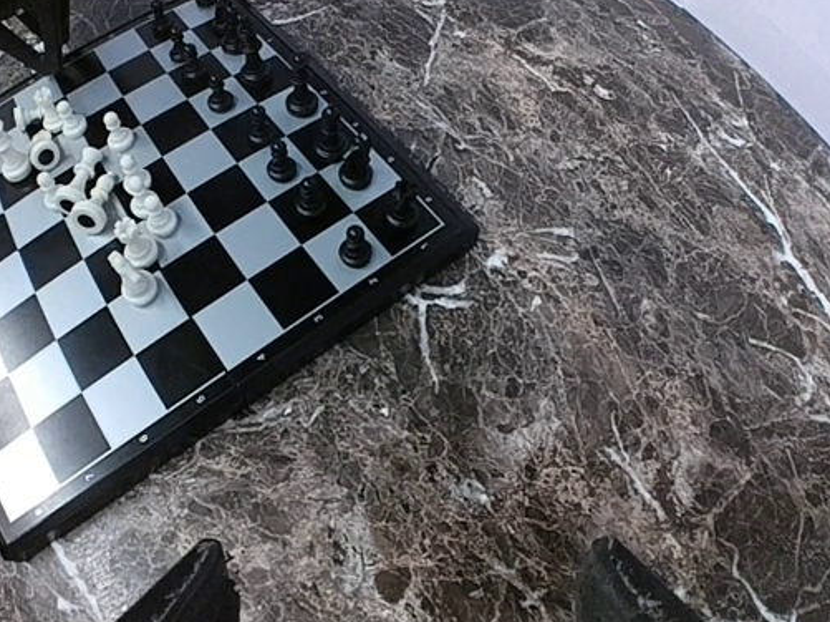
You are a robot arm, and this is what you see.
find the forward offset of the white chessman at [139, 247] from the fingertips along the approach axis
(A) 37 cm (B) 17 cm
B
Looking down the gripper's axis, how far ahead of the tips is the white pawn at [161, 219]?
(A) 19 cm (B) 30 cm
A
how far left right up down to get on the white pawn at [161, 219]
(A) 12 cm to the right, 0 cm up (B) 12 cm to the left, 0 cm up
B
Would the board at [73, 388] remain out ahead of the end effector after it moves 30 cm forward?
(A) Yes (B) No
B
Is the board further left than the gripper is?
(A) No (B) Yes
B
Left of the end effector or right of it, where's the white chessman at [139, 247]?
(A) right (B) left
B
